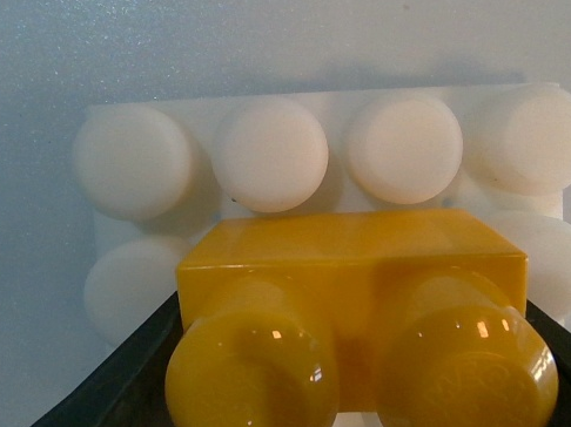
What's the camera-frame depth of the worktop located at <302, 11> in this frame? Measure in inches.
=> 4.8 inches.
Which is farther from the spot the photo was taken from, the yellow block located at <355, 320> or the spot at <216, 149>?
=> The spot at <216, 149>.
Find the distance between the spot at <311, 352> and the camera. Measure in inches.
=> 2.6 inches.
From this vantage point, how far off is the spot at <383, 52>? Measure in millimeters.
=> 123 millimeters.
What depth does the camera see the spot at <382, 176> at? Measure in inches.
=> 4.0 inches.
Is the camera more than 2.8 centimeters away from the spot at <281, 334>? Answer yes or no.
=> Yes.
